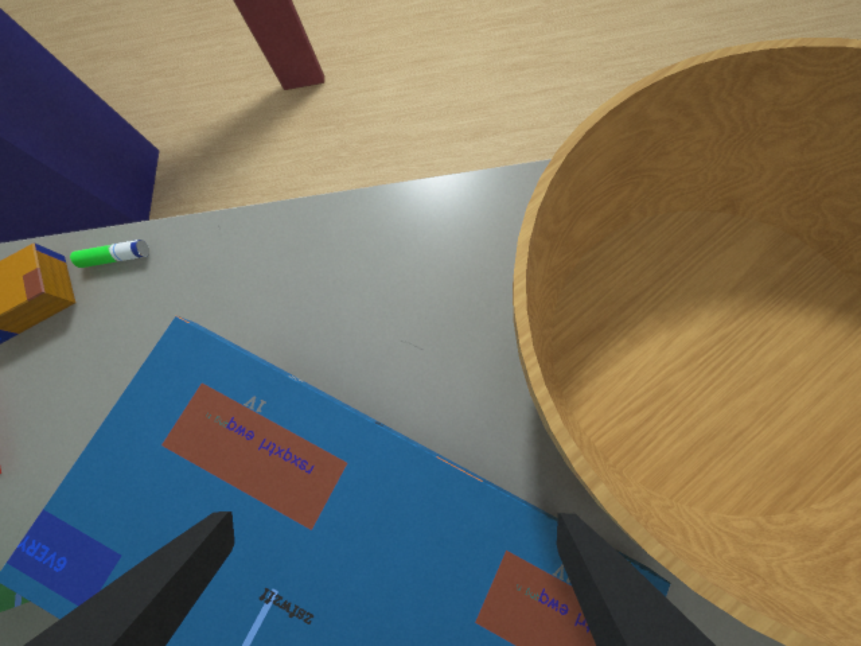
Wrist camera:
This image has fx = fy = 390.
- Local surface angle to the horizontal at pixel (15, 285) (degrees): 0 degrees
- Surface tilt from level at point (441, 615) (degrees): 11 degrees
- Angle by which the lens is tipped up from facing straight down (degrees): 18 degrees
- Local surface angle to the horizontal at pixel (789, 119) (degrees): 78 degrees
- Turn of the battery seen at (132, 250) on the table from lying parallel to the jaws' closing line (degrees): 7 degrees
